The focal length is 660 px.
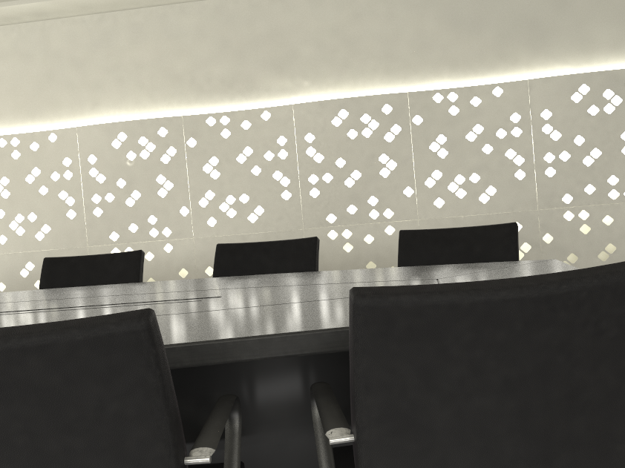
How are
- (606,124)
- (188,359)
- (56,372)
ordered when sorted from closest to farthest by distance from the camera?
(56,372) → (188,359) → (606,124)

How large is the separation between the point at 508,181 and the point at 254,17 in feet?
5.18

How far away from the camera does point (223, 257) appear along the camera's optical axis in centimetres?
252

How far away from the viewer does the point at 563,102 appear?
10.5 ft

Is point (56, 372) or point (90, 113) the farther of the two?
point (90, 113)

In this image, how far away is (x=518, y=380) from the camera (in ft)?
2.80

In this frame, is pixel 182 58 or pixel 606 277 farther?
pixel 182 58

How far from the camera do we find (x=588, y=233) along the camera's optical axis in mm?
3240

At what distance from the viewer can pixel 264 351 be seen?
1098 mm

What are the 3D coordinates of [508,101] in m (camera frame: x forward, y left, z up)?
(3.26, -0.98, 0.66)

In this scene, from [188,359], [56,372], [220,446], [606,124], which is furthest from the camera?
[606,124]

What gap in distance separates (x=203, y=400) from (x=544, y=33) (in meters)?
2.72

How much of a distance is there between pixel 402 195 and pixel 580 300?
8.37ft

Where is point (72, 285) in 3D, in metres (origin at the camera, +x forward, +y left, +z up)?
(2.61, 0.94, -0.20)

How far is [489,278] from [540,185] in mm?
1863

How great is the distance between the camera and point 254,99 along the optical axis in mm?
3512

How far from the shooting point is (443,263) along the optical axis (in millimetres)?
2265

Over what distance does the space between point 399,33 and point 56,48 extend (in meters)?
1.89

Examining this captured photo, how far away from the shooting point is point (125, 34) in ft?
11.8

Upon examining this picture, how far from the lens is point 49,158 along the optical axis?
3.63 m

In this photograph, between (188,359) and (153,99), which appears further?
(153,99)

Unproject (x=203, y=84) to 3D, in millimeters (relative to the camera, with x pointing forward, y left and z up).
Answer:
(3549, 588, 803)

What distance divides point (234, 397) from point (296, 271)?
1.34 metres
